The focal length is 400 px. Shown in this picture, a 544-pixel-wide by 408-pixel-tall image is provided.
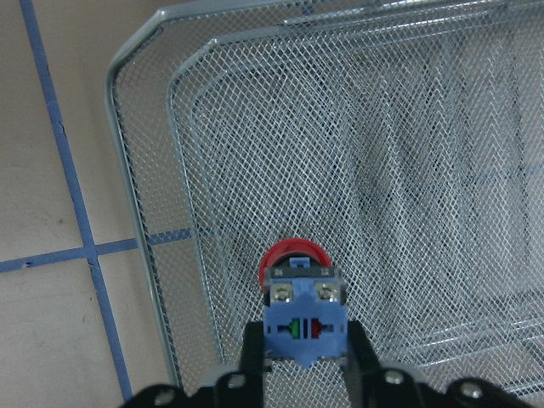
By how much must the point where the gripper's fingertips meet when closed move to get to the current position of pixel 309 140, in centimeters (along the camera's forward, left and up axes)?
(18.3, -1.9, 11.3)

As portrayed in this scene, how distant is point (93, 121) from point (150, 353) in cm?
22.5

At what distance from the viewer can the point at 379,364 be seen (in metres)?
0.13

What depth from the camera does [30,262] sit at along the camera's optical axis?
0.36 m

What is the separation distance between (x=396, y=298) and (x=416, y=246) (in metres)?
0.05

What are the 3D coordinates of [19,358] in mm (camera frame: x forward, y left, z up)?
(376, 244, -148)

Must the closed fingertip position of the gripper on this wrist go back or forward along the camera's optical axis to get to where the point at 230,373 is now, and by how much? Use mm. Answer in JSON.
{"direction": "back", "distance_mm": 42}

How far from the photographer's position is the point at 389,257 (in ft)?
1.19

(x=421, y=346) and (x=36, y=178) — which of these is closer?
(x=36, y=178)

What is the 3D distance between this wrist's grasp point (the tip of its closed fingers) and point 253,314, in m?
0.22

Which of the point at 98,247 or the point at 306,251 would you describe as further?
the point at 98,247

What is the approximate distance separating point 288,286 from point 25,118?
31.2 cm

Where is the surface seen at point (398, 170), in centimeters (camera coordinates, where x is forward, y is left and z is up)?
(35.8, -11.3, 3.1)

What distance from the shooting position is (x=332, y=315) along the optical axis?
0.15 m

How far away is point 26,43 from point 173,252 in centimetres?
22.0

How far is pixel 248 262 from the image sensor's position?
14.27 inches

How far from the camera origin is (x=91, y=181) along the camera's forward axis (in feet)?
1.17

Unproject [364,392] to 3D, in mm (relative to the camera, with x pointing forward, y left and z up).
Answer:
(125, -29, -60)

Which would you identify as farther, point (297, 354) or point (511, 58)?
point (511, 58)

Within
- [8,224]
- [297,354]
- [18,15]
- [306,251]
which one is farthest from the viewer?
[8,224]

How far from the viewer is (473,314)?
0.38 meters

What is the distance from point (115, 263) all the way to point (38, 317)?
90 mm

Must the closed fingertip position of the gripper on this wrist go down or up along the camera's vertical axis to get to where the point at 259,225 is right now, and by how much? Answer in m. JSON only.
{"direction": "up", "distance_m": 0.038}

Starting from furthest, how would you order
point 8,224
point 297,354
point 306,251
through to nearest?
point 8,224 → point 306,251 → point 297,354

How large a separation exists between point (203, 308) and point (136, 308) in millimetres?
64

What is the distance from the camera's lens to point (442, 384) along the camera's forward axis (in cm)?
37.9

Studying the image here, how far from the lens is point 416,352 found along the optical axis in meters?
0.38
